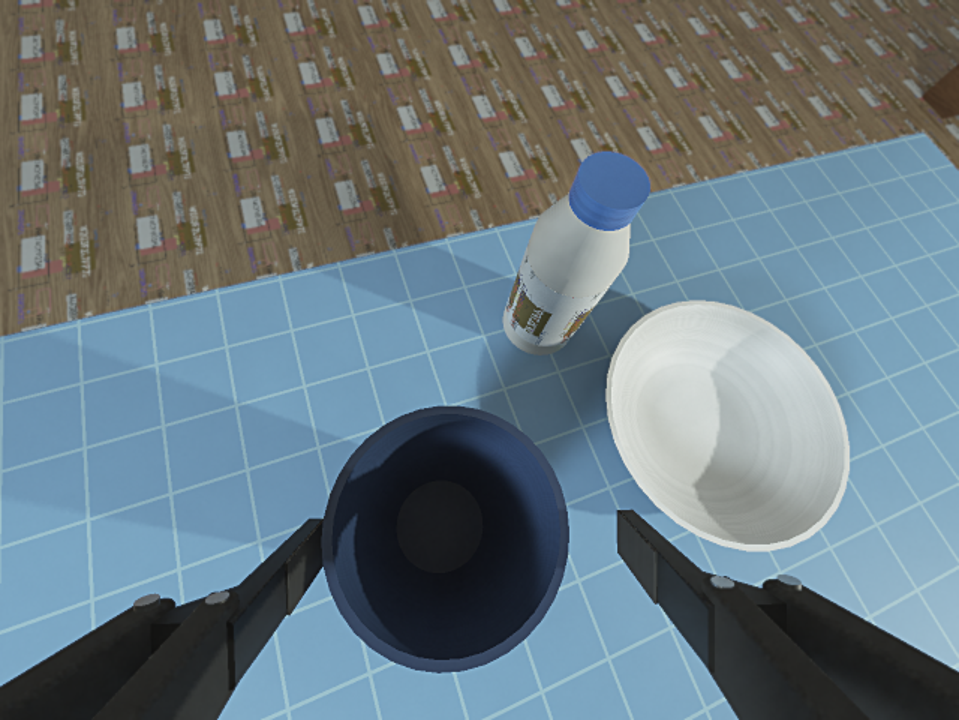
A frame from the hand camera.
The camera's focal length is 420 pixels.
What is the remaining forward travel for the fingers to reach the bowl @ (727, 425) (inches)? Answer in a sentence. The approach depth from the fingertips to the bowl @ (727, 425) is about 5.0 inches.
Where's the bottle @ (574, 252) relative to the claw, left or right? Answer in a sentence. To reach the bottle @ (574, 252), the hand has to go right.
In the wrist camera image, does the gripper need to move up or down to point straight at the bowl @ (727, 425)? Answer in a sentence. For pointing at the bowl @ (727, 425), the required shift in the wrist image is up.
